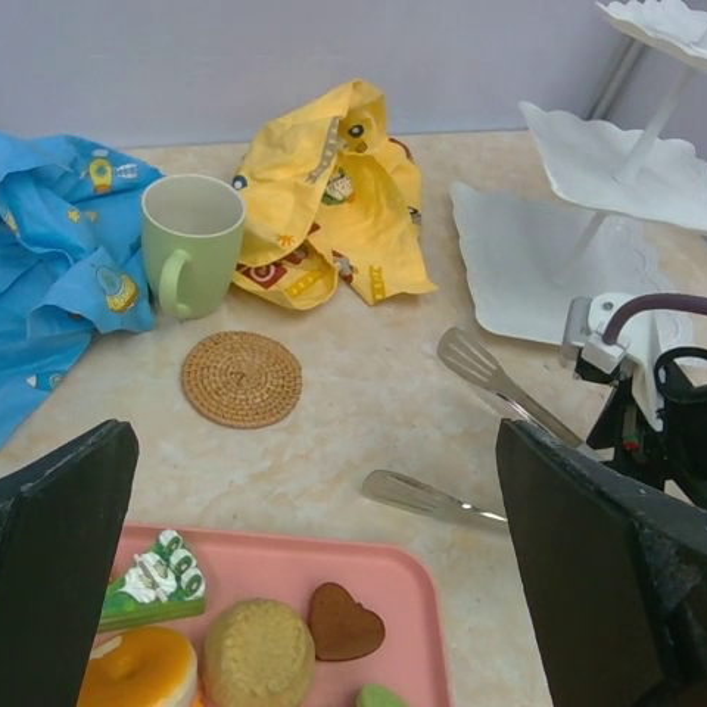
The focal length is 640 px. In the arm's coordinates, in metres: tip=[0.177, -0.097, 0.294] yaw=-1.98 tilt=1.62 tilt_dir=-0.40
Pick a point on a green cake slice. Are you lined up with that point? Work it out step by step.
Green cake slice: at (153, 595)
Going straight down, the gripper lands: below the image
Error right in the image ~ -0.047 m
Error up in the image ~ 0.057 m
Image right, in the arm's axes = (cos(yaw), sin(yaw)) = (cos(-1.98), sin(-1.98)) = (-0.398, -0.917)
Image up, in the arm's axes = (-sin(yaw), cos(yaw)) = (0.917, -0.398)
Move = error right * image right + error up * image up = -0.047 * (-0.398, -0.917) + 0.057 * (0.917, -0.398) = (0.071, 0.020) m
Target = tip + move = (0.177, -0.097) + (0.071, 0.020) = (0.248, -0.077) m
Distance to move = sqrt(0.071**2 + 0.020**2) = 0.074 m
Lined up (within 0.02 m)? 0.074 >= 0.02, so no
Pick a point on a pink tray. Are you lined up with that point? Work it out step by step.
Pink tray: at (258, 566)
Going straight down, the gripper lands: below the image
Error right in the image ~ 0.015 m
Error up in the image ~ 0.096 m
Image right, in the arm's axes = (cos(yaw), sin(yaw)) = (cos(-1.98), sin(-1.98)) = (-0.398, -0.917)
Image up, in the arm's axes = (-sin(yaw), cos(yaw)) = (0.917, -0.398)
Move = error right * image right + error up * image up = 0.015 * (-0.398, -0.917) + 0.096 * (0.917, -0.398) = (0.082, -0.052) m
Target = tip + move = (0.177, -0.097) + (0.082, -0.052) = (0.259, -0.149) m
Distance to move = sqrt(0.082**2 + (-0.052)**2) = 0.097 m
Lined up (within 0.02 m)? 0.097 >= 0.02, so no
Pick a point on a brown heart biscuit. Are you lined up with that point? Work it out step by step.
Brown heart biscuit: at (348, 629)
Going straight down, the gripper lands: below the image
Error right in the image ~ 0.073 m
Error up in the image ~ 0.056 m
Image right, in the arm's axes = (cos(yaw), sin(yaw)) = (cos(-1.98), sin(-1.98)) = (-0.398, -0.917)
Image up, in the arm's axes = (-sin(yaw), cos(yaw)) = (0.917, -0.398)
Move = error right * image right + error up * image up = 0.073 * (-0.398, -0.917) + 0.056 * (0.917, -0.398) = (0.022, -0.089) m
Target = tip + move = (0.177, -0.097) + (0.022, -0.089) = (0.199, -0.186) m
Distance to move = sqrt(0.022**2 + (-0.089)**2) = 0.092 m
Lined up (within 0.02 m)? 0.092 >= 0.02, so no
